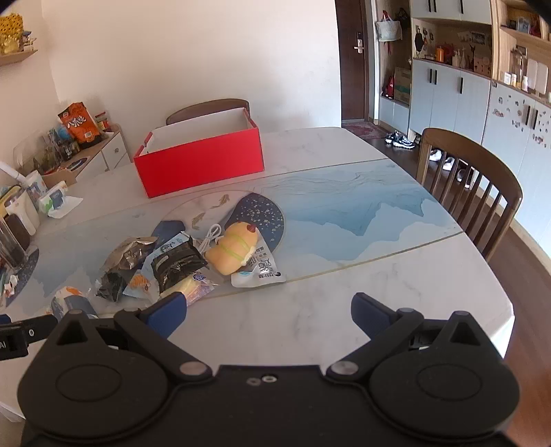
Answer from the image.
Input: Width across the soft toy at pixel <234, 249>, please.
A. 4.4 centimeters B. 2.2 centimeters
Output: A
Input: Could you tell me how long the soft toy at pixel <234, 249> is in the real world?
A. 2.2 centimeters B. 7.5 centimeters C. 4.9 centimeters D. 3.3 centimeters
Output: B
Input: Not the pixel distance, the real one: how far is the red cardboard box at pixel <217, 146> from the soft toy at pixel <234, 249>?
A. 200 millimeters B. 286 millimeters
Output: B
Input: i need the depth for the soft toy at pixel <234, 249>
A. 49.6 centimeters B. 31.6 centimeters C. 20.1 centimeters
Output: B
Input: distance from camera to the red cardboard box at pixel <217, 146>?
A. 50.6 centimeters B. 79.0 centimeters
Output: A
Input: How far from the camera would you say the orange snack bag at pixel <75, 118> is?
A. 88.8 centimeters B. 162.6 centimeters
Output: A
